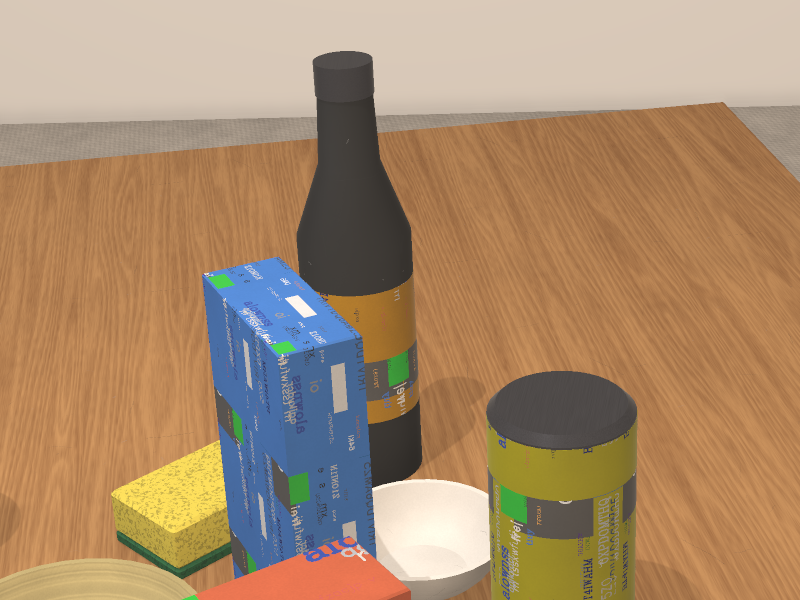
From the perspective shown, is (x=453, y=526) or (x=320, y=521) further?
(x=453, y=526)

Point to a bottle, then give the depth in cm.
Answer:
[364,257], 85.7 cm

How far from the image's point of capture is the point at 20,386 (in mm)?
1041

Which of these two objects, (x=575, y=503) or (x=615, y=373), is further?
(x=615, y=373)

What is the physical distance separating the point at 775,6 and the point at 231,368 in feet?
8.68

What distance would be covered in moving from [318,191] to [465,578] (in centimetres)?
21.0

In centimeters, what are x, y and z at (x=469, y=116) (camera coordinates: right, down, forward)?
(13.6, -35.8, 330.8)

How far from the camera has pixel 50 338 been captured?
1100 millimetres

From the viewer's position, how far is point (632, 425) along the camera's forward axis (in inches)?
28.69

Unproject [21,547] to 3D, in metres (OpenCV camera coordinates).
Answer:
(-0.196, 0.128, 0.879)

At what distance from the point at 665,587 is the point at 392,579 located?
286 millimetres

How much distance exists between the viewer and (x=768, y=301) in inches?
43.24

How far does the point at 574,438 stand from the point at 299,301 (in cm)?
12.9

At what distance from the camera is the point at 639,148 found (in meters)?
1.36

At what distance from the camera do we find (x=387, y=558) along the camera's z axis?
847 millimetres

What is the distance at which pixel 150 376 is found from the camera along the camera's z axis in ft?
3.43

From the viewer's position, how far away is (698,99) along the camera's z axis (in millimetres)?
3282

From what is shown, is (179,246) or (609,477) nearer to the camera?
(609,477)
